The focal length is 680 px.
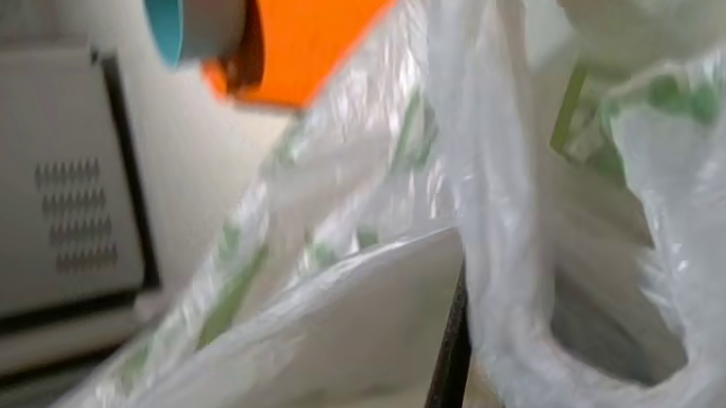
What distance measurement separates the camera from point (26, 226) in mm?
923

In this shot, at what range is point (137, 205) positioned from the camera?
1013 mm

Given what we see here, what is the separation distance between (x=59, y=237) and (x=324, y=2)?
644 mm

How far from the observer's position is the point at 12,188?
0.909m

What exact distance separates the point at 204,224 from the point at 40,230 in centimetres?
30.7

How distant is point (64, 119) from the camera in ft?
3.041

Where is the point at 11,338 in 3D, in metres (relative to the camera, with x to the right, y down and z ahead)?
(-0.446, 0.175, 0.948)

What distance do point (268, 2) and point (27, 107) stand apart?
52.1 cm

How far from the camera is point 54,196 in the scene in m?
0.935

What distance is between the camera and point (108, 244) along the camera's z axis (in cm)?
97.7

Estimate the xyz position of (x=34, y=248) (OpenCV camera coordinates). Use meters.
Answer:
(-0.406, 0.057, 0.932)

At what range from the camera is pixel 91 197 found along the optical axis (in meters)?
0.958

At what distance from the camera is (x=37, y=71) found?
2.967 ft

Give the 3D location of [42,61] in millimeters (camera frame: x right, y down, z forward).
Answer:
(-378, -170, 905)

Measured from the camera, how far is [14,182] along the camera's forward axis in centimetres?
90.9
